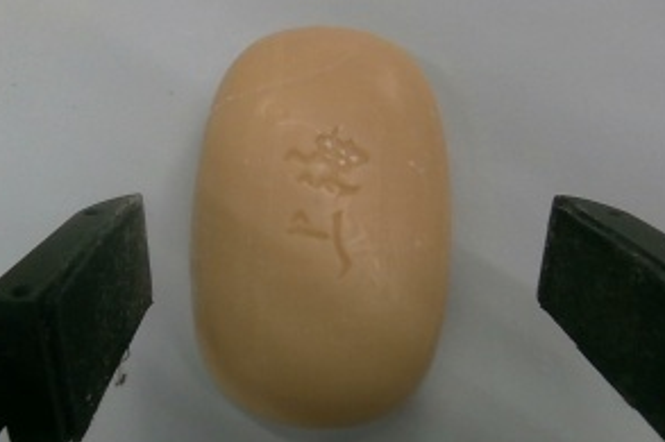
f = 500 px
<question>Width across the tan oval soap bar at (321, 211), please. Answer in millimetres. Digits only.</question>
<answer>55</answer>
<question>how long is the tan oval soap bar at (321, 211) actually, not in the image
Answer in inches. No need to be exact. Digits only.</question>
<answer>3</answer>
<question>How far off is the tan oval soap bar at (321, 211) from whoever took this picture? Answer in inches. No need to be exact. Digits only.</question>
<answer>4</answer>
